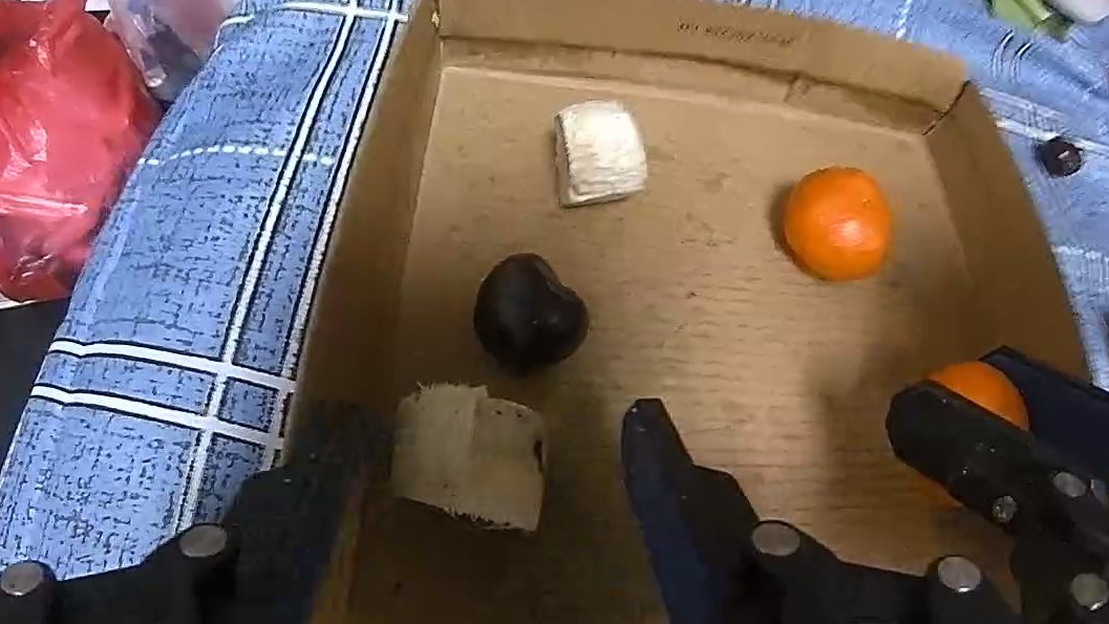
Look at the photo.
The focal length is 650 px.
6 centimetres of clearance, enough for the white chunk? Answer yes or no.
Yes

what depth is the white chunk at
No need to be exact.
17 centimetres

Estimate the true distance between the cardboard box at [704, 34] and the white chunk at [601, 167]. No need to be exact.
7 centimetres

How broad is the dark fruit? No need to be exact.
3 centimetres

